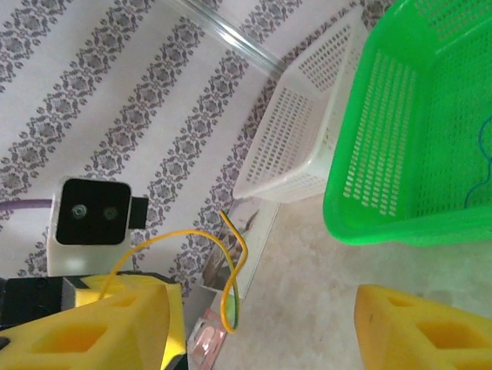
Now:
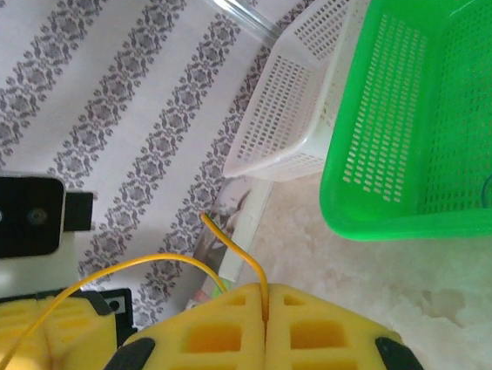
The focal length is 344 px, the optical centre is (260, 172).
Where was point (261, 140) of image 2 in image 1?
[268, 164]
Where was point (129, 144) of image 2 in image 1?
[144, 168]
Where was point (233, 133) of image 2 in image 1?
[241, 159]
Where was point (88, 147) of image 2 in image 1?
[107, 171]
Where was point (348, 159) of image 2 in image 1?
[348, 177]
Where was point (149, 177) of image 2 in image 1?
[162, 200]
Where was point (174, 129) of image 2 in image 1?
[186, 155]
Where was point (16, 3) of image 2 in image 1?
[50, 42]
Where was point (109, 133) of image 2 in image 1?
[126, 158]
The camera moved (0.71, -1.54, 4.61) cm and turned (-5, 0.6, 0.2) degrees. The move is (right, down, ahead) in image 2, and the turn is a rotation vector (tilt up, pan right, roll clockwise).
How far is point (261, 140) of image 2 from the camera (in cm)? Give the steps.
Match in image 1: (268, 164)
Lens distortion: small
Corrected for the turn = (268, 164) rotated by (5, -0.6, -0.2) degrees = (264, 134)
Shift in y = 134 − 140 = -6 px, too small to triangulate
Estimated depth ≈ 64.9 cm
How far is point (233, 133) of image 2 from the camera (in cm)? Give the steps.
Match in image 1: (241, 159)
Lens distortion: small
Corrected for the turn = (241, 159) rotated by (5, -0.6, -0.2) degrees = (237, 129)
Shift in x = 237 − 233 = 4 px, too small to triangulate
Estimated depth ≈ 82.2 cm
